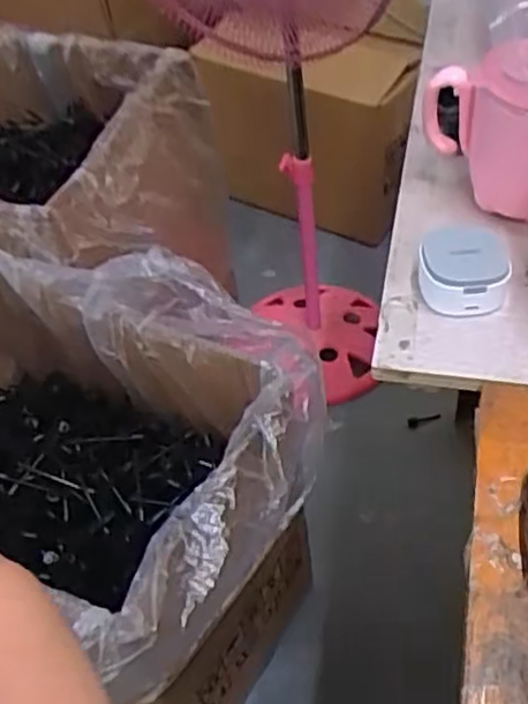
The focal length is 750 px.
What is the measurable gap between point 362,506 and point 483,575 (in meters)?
0.906

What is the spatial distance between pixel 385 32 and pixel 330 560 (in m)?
0.935

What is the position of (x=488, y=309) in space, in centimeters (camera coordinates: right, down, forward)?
(13.7, -2.5, 45.5)

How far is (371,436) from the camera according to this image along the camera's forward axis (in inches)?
51.63

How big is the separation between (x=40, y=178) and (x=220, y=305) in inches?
20.82

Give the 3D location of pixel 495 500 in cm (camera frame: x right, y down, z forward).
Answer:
(11.6, 7.4, 35.9)

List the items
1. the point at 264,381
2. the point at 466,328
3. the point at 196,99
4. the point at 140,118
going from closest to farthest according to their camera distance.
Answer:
the point at 466,328
the point at 264,381
the point at 140,118
the point at 196,99

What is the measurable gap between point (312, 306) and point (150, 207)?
15.13 inches

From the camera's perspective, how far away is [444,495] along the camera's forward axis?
46.23 inches

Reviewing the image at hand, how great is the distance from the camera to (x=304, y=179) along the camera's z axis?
4.168 ft

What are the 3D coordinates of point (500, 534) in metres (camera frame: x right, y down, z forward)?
(0.114, 0.088, 0.344)

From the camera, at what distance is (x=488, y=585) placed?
329 mm

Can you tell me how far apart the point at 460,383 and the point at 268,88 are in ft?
3.697

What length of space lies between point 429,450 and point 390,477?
8.1cm

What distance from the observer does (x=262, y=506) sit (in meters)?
0.725

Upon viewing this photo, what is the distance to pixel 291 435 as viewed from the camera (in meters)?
0.862

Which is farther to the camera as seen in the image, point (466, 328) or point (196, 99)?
point (196, 99)

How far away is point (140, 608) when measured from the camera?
0.620m

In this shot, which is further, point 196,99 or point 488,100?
point 196,99

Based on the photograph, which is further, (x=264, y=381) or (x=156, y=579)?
(x=264, y=381)

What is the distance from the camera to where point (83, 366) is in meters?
0.968

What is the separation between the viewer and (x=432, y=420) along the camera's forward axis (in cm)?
129.2

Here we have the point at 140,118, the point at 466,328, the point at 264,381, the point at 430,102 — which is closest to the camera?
the point at 466,328
